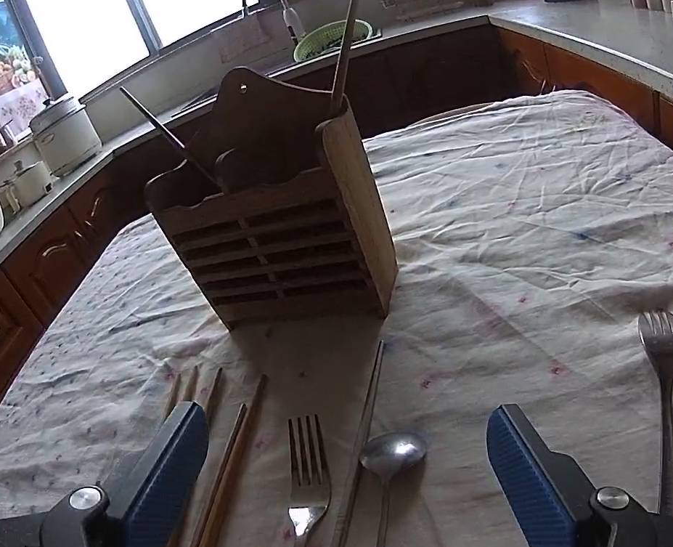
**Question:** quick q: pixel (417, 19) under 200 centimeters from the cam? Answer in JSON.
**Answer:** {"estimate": true}

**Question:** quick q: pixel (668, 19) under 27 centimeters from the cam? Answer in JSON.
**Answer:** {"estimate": false}

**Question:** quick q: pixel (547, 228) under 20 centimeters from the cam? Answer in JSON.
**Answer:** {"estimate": false}

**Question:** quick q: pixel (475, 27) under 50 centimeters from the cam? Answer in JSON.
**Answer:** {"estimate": false}

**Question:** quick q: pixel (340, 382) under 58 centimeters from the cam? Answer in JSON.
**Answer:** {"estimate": true}

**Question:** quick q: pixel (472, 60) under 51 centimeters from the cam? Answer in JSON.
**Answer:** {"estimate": false}

